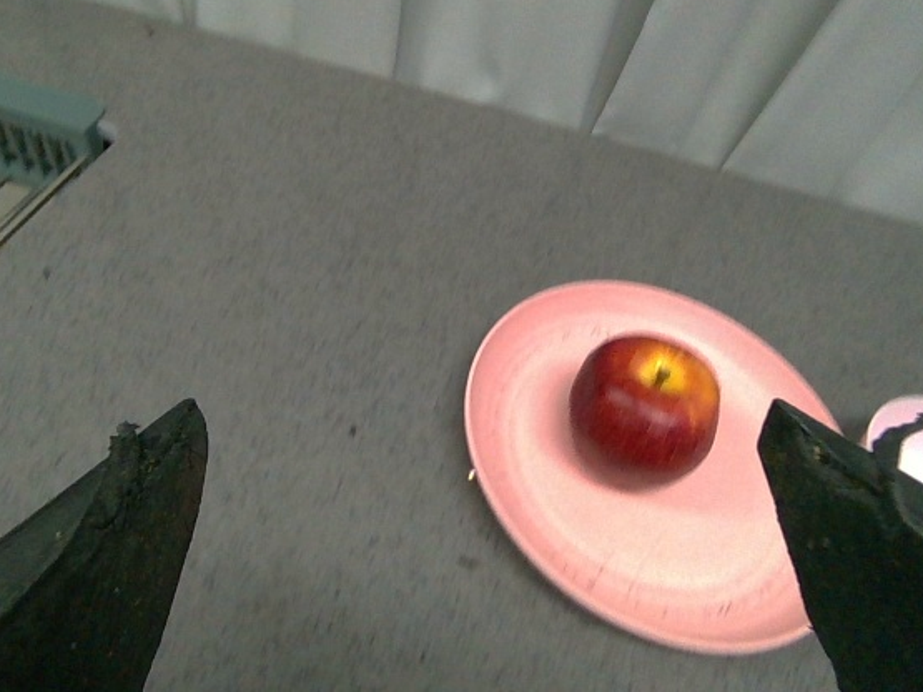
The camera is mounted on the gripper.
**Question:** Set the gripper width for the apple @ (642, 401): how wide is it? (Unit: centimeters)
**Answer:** Around 7.2 cm across.

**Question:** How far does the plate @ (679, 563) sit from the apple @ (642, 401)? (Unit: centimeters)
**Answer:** It's about 9.4 cm.

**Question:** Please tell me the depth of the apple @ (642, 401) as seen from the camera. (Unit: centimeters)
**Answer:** The camera is 32.5 cm from the apple @ (642, 401).

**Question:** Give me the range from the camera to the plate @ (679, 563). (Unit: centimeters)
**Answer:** 34.6 cm.

